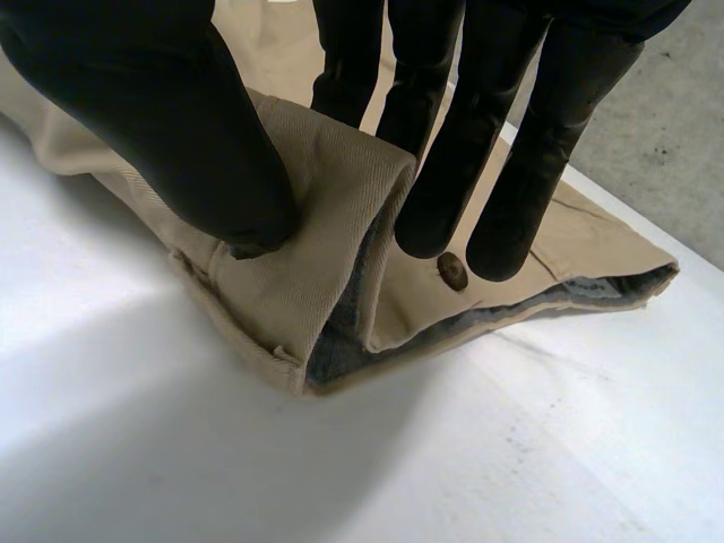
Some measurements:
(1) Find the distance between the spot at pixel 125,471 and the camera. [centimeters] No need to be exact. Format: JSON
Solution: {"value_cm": 11}
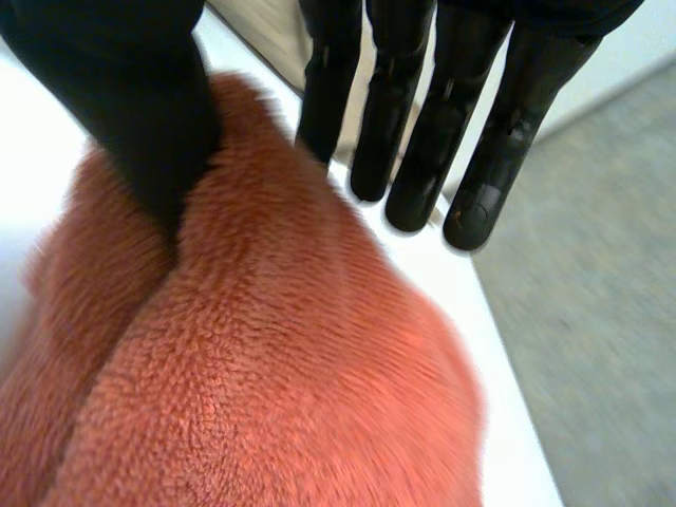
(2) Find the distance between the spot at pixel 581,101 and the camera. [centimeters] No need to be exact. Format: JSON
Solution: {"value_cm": 75}
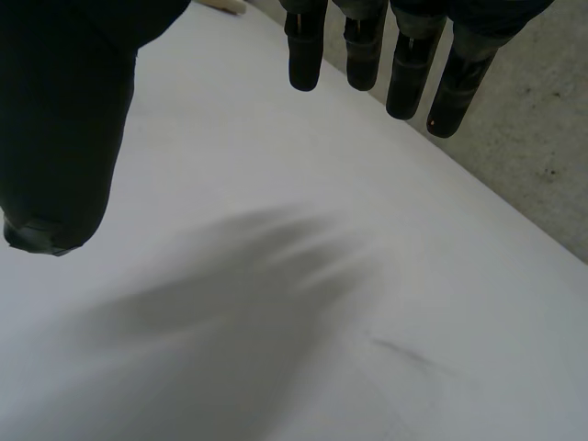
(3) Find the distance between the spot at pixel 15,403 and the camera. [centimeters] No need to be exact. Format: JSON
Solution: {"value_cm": 12}
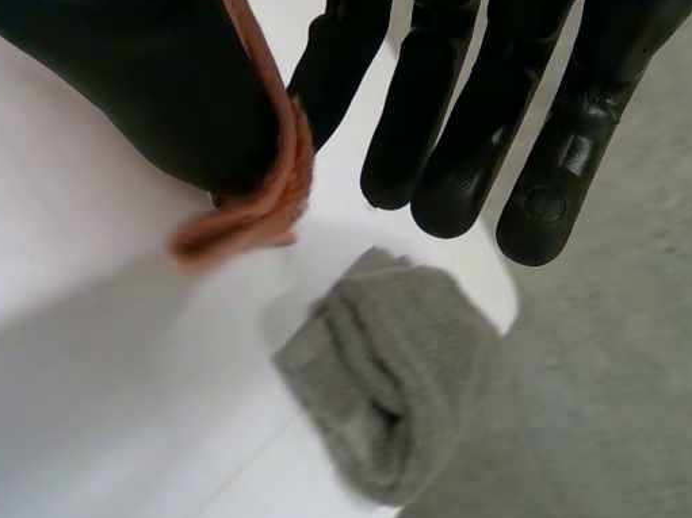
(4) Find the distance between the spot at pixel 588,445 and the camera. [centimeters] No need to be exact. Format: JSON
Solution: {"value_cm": 82}
